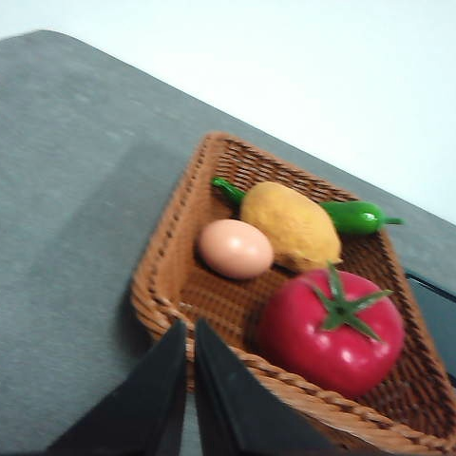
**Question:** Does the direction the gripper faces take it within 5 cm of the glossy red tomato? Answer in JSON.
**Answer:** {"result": false}

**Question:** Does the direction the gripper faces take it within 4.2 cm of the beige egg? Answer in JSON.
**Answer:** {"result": false}

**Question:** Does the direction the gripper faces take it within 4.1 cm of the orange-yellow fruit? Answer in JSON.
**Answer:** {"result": false}

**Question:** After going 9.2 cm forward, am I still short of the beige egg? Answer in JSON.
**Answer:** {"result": true}

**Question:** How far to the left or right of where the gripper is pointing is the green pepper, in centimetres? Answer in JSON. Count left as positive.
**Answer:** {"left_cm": -14.8}

